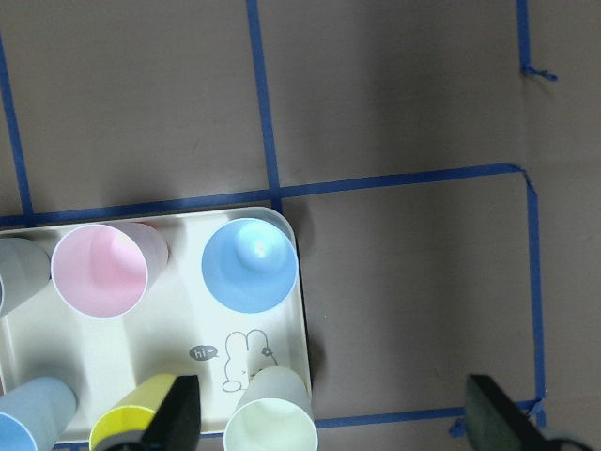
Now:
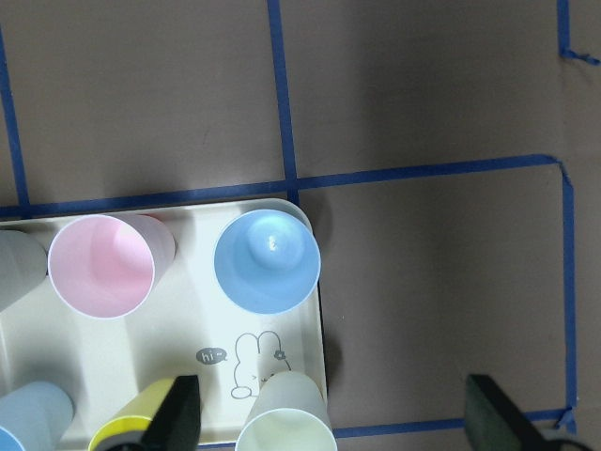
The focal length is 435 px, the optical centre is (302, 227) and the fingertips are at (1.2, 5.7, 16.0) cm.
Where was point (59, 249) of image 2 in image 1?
[61, 255]
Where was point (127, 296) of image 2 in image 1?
[123, 298]
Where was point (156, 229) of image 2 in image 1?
[149, 236]
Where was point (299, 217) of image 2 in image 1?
[281, 224]
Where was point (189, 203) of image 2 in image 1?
[180, 211]
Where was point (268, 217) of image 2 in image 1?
[252, 224]
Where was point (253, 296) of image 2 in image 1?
[238, 297]
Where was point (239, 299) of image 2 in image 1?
[226, 300]
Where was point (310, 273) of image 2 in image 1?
[291, 276]
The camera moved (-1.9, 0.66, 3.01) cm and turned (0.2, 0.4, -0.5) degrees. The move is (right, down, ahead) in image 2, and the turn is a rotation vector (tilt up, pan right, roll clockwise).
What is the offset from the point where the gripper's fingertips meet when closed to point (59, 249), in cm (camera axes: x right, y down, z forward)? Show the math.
Match in image 1: (61, 255)
Lens distortion: small
Without the rotation = (61, 255) rotated by (-0.2, -0.4, 0.5) degrees = (57, 255)
Shift in y = 255 − 249 = 6 px, too small to triangulate
Depth ≈ 31.5 cm
Right of the camera = (x − centre x) × depth / focal length = (59 − 302) × 31.5 / 435 = -17.6 cm
Down from the camera = (y − centre y) × depth / focal length = (249 − 227) × 31.5 / 435 = 1.6 cm
From the fingertips = (right, down, depth) − fingertips = (-17.6, 1.6, 31.5) − (1.2, 5.7, 16.0) = (-18.8, -4.1, 15.5) cm
Between the fingers? no
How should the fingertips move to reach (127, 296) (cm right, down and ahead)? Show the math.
Match in image 1: (123, 298)
Lens distortion: small
Without the rotation = (123, 298) rotated by (-0.2, -0.4, 0.5) degrees = (119, 298)
Shift in x = 119 − 127 = -8 px, too small to triangulate
Depth ≈ 34.7 cm
Right of the camera = (x − centre x) × depth / focal length = (127 − 302) × 34.7 / 435 = -14.0 cm
Down from the camera = (y − centre y) × depth / focal length = (296 − 227) × 34.7 / 435 = 5.5 cm
From the fingertips = (right, down, depth) − fingertips = (-14.0, 5.5, 34.7) − (1.2, 5.7, 16.0) = (-15.2, -0.2, 18.7) cm
Between the fingers? no
